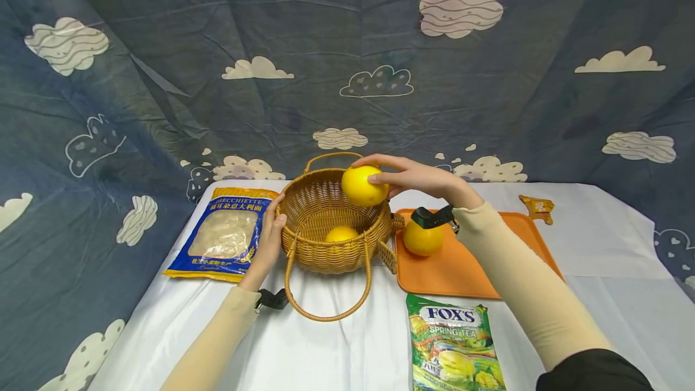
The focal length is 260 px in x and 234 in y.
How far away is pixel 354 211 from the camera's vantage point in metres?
0.62

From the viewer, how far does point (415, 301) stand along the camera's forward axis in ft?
1.53

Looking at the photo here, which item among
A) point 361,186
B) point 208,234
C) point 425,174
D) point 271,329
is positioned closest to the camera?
point 425,174

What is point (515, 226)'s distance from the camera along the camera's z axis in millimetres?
559

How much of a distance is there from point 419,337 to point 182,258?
0.47m

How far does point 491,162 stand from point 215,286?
681 mm

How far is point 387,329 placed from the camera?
0.45m

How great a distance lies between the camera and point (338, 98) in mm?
521

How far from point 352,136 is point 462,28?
28.9cm

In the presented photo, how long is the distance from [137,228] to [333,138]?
1.403 feet

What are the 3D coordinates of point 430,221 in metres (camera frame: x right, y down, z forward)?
(0.132, 0.041, 0.374)

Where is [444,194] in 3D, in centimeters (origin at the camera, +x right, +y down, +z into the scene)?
(14.6, -0.2, 36.2)

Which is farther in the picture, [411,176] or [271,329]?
[271,329]

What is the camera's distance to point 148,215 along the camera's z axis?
0.48 metres

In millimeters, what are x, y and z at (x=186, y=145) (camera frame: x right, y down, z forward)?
(-354, -130, 615)

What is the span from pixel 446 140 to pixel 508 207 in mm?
224

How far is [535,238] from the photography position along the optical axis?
0.54 m

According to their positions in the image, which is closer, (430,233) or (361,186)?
(361,186)

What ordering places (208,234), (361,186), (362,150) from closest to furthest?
(361,186) < (208,234) < (362,150)

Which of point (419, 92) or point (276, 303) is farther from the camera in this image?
point (419, 92)

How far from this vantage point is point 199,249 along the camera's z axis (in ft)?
1.75

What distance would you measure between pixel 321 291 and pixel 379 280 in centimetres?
11.4

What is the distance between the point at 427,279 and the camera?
50.2 cm
